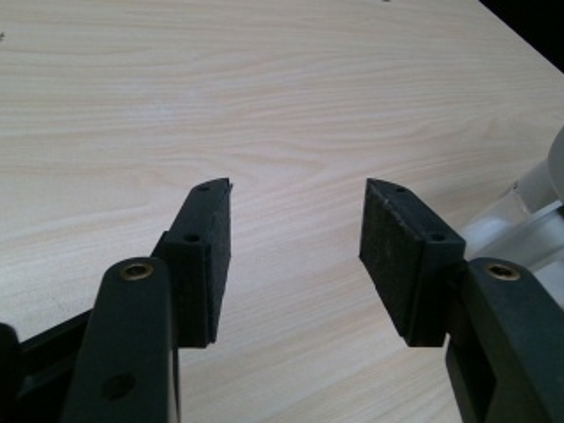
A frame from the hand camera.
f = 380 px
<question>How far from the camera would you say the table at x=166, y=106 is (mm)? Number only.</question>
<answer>261</answer>
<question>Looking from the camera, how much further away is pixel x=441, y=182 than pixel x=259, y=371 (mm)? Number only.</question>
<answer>134</answer>
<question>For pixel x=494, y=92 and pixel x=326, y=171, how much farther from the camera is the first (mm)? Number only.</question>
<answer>175</answer>
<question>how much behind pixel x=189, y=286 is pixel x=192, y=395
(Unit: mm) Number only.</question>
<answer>83</answer>
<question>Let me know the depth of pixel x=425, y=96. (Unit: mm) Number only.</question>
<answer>390</answer>
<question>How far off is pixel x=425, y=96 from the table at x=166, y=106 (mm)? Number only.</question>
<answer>263</answer>
